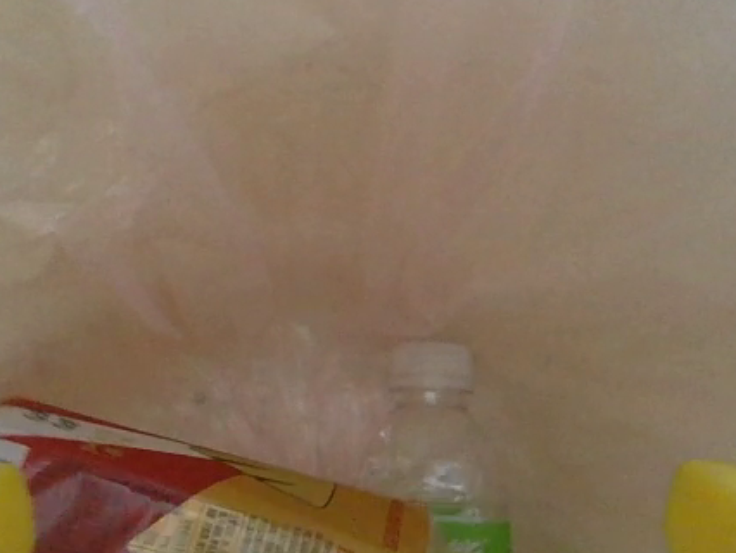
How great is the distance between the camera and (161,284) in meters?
0.195

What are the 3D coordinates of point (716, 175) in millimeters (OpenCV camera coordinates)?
(60, -18, 119)

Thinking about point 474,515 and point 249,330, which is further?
point 249,330

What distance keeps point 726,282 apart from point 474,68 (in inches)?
2.61

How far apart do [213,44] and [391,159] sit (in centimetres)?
5.2

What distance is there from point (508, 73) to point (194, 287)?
0.124 m

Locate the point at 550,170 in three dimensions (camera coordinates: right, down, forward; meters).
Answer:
(0.038, -0.022, 0.142)

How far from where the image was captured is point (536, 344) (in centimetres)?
21.3

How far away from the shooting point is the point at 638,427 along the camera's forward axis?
194mm

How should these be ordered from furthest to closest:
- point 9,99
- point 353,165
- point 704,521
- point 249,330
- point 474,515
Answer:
point 249,330 → point 474,515 → point 353,165 → point 9,99 → point 704,521

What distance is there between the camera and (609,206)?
142 mm

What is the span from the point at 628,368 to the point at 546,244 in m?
0.046

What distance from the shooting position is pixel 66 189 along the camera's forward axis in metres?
0.141

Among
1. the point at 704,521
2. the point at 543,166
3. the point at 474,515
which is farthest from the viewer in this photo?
the point at 474,515

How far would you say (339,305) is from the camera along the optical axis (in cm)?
25.4

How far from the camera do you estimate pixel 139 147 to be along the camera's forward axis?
0.142 m

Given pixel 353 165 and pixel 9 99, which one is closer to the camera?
pixel 9 99

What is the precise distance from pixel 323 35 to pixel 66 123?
0.052 metres

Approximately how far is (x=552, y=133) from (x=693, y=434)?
0.297ft

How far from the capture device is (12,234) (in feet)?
0.469

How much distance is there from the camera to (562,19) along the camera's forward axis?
0.350 feet

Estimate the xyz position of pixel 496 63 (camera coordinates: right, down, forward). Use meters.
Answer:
(0.023, -0.038, 0.120)

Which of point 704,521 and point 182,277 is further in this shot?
point 182,277
